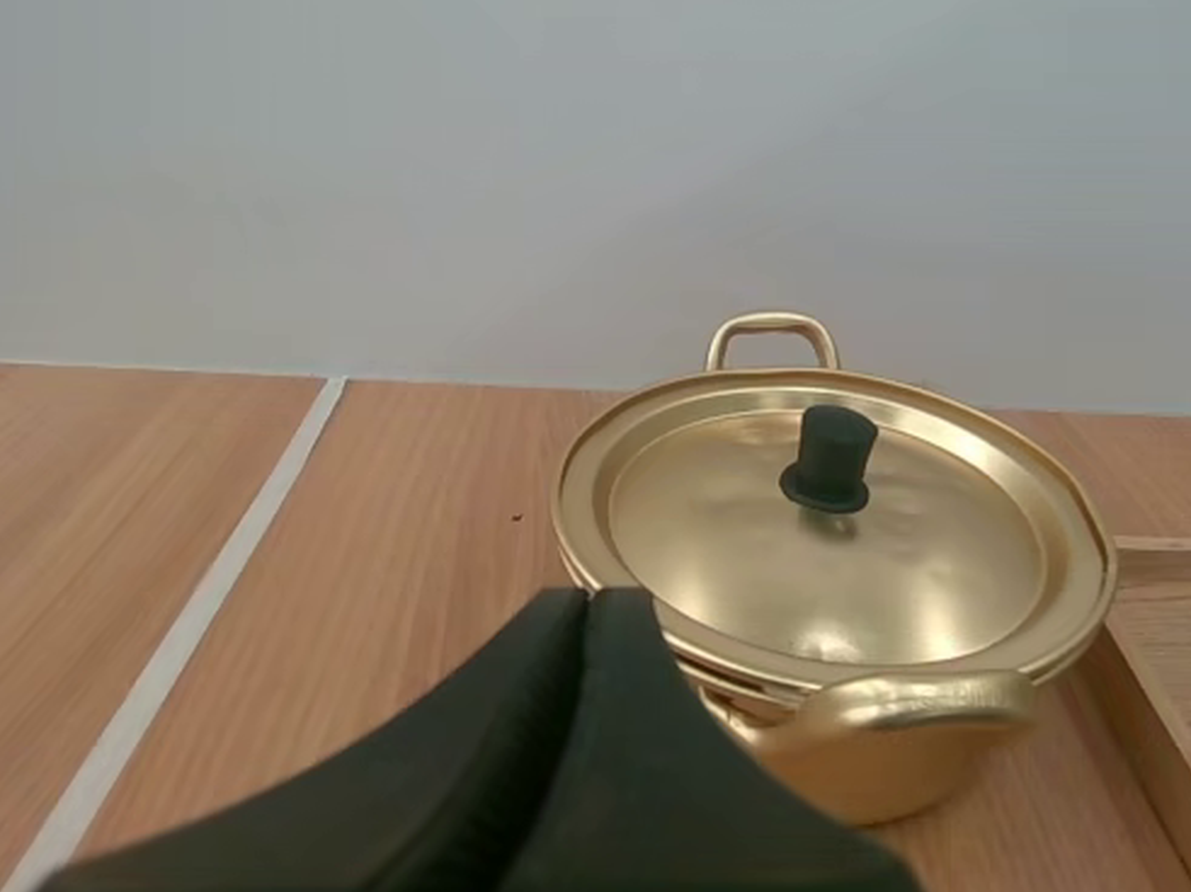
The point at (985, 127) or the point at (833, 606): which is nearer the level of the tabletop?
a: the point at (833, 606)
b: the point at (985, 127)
a
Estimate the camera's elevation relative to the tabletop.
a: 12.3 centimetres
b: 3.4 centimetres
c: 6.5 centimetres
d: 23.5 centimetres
d
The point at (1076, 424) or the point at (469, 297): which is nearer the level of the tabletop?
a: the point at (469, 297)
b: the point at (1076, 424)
b
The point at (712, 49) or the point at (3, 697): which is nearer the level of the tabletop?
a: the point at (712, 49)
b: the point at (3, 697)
b
